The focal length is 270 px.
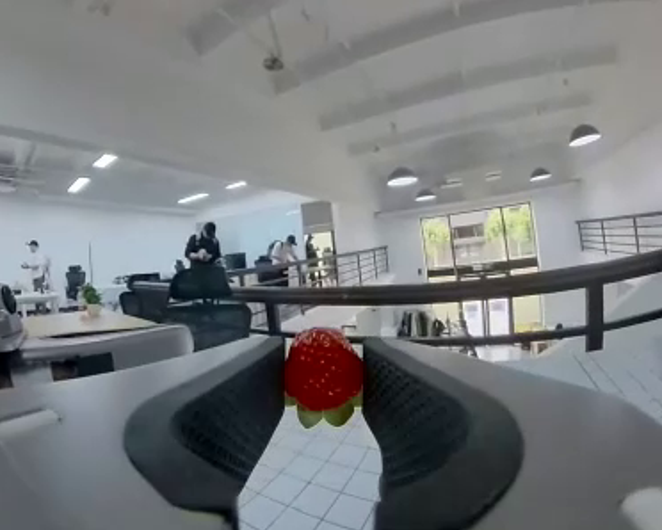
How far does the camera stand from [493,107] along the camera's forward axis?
4197 millimetres

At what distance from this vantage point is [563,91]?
343.5 cm

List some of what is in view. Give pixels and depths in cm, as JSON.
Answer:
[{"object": "strawberry", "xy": [326, 370], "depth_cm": 10.9}]

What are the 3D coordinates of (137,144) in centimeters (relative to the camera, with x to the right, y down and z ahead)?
(-177.3, -101.2, 194.7)

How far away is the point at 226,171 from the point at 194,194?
12.657 ft

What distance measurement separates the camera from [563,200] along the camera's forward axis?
206.39 inches

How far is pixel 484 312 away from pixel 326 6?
7.343m

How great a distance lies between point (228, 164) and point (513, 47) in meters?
4.413

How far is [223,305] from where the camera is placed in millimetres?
1360

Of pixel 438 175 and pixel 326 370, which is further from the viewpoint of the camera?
pixel 438 175

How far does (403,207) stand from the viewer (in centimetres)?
702.5

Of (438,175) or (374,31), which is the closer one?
(374,31)

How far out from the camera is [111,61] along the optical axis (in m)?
1.552

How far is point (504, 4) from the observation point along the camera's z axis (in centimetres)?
188.3

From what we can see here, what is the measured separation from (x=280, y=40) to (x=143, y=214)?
588.6cm

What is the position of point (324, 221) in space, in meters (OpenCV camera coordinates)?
(-0.145, -1.009, 6.232)

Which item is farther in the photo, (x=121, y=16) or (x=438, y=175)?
(x=438, y=175)

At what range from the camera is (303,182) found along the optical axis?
172.78 inches
